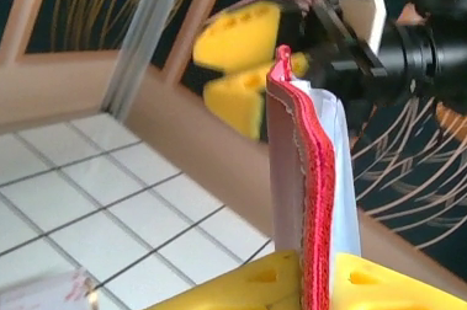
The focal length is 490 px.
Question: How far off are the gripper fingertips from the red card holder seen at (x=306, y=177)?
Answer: About 0.035m from the red card holder seen at (x=306, y=177).

